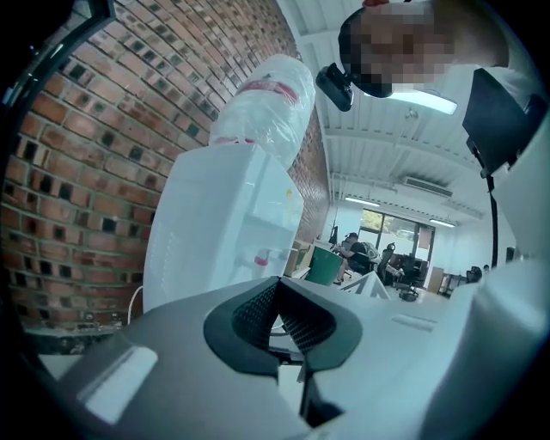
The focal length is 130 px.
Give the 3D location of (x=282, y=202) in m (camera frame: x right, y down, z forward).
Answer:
(0.010, -0.029, 0.252)

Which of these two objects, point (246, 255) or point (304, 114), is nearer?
point (246, 255)

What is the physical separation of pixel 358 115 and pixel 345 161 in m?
1.42

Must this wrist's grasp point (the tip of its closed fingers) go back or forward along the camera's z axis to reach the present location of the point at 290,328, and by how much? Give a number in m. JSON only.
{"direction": "back", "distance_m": 0.023}

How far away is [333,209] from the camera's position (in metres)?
4.57

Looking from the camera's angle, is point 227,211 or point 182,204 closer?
point 227,211

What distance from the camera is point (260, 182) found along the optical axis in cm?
17.7

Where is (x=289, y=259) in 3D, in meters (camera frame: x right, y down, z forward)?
(0.075, 0.264, 0.793)

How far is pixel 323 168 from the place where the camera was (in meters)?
2.51

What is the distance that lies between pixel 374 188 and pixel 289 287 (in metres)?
4.50

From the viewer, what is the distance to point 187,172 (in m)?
0.21

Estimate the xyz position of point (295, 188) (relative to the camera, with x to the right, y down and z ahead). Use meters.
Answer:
(0.042, -0.067, 0.297)

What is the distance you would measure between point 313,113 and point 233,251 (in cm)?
190.6

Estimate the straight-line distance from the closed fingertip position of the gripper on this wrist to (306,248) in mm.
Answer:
876

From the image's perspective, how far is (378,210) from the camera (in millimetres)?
4128

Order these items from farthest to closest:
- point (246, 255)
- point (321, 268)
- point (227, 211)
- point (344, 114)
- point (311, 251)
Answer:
point (344, 114) → point (321, 268) → point (311, 251) → point (246, 255) → point (227, 211)

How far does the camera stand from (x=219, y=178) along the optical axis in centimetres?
16.7

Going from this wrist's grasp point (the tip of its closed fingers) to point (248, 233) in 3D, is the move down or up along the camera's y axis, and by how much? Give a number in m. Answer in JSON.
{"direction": "up", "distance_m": 0.031}

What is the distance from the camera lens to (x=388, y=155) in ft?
6.98

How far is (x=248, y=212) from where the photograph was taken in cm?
17.1

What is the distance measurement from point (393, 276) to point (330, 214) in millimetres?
2848

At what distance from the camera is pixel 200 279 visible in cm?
14.8

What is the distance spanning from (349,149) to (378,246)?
11.960 feet

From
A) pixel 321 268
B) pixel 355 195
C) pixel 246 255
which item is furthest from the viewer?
pixel 355 195

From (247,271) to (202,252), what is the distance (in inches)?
3.12

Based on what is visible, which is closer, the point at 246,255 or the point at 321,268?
the point at 246,255

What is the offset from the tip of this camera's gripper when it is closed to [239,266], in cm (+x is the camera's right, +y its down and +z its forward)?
(-6.4, 2.0, 7.0)
